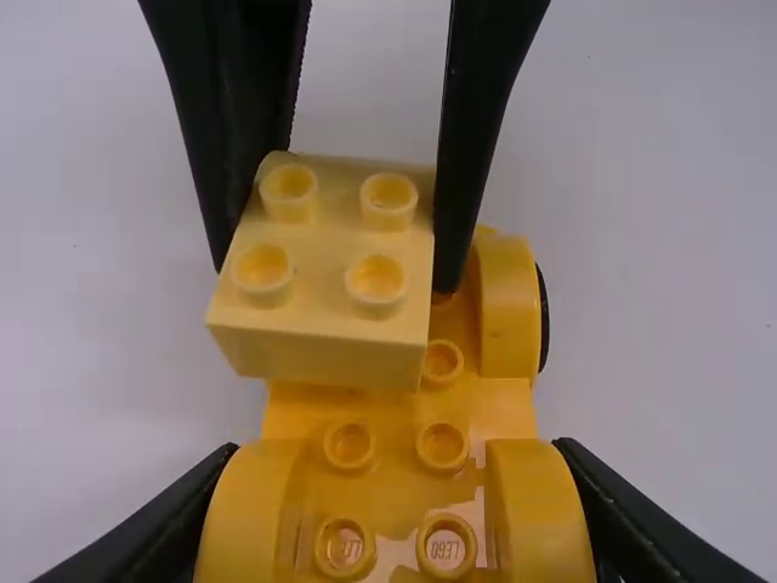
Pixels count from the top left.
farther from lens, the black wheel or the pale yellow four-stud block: black wheel
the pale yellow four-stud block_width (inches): 1.2
